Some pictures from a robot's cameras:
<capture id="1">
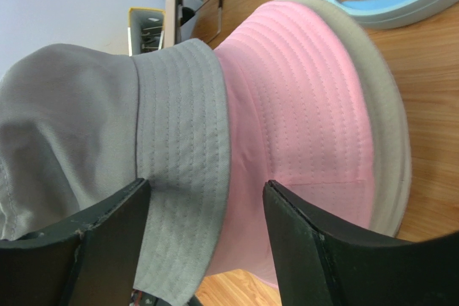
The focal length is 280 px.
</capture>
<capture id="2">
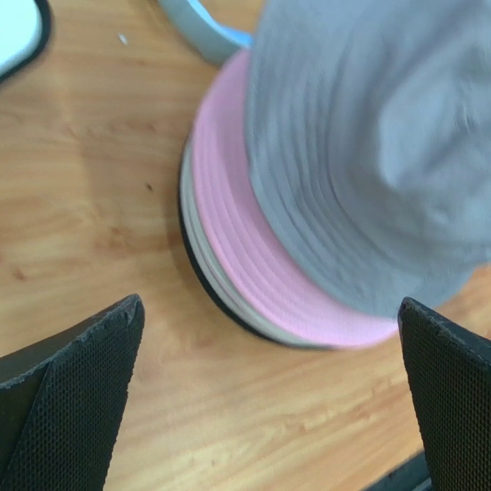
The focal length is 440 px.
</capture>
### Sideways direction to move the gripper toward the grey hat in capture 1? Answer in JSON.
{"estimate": "left"}

